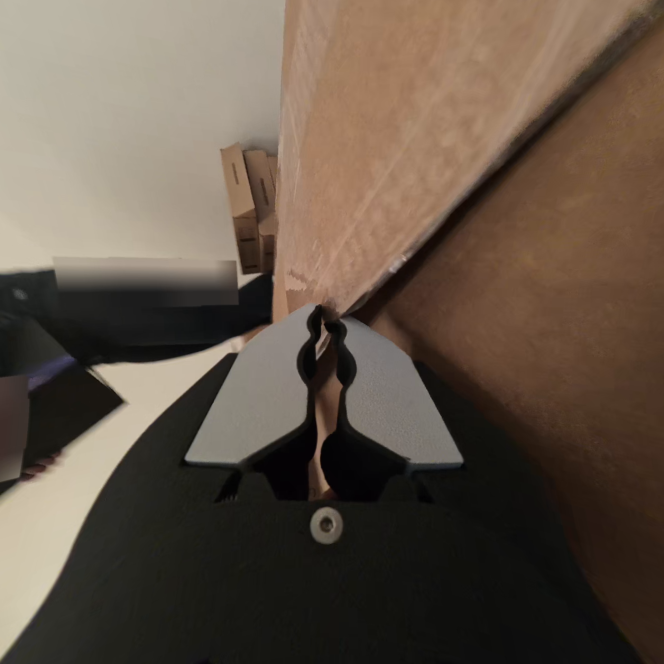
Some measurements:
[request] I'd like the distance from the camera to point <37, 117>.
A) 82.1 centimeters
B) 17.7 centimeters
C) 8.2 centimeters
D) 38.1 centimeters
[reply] A
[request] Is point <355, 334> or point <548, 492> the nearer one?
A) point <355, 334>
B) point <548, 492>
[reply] B
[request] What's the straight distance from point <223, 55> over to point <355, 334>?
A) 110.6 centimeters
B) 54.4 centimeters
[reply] A
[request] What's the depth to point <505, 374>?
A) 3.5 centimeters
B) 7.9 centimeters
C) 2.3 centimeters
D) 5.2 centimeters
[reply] B
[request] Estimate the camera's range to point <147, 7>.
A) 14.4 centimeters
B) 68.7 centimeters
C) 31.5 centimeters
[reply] B
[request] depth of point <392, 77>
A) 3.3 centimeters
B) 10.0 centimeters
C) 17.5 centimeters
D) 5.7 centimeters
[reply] B
